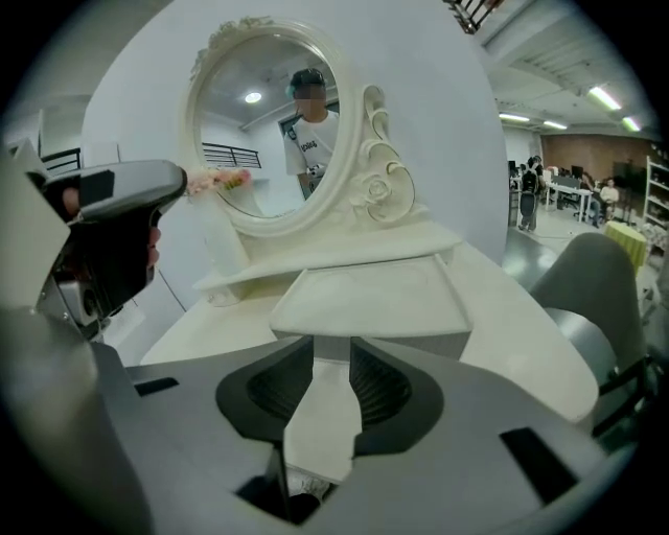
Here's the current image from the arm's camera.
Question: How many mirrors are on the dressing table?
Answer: There is one mirror on it.

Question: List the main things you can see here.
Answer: There's a white dressing table with an ornate oval mirror, a grey gripper with black jaws, a second handheld device on the left, a grey chair, and an office area with people in the background.

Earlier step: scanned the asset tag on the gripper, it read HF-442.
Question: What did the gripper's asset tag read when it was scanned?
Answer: The asset tag read HF-442.

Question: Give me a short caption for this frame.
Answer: Gripper facing a white vanity table

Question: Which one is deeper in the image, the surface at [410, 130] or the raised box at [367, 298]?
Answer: the surface at [410, 130]

